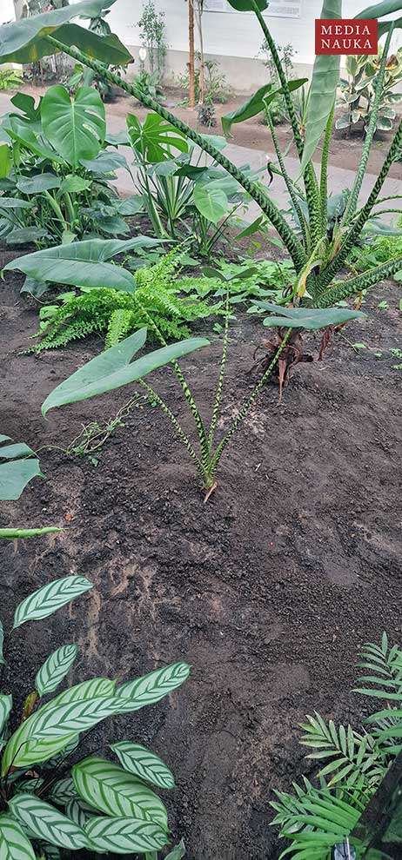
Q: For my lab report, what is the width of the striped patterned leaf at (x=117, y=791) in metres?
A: 0.09 metres
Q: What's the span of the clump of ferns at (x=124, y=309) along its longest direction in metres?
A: 0.73 metres
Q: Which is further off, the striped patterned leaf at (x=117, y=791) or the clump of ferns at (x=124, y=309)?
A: the clump of ferns
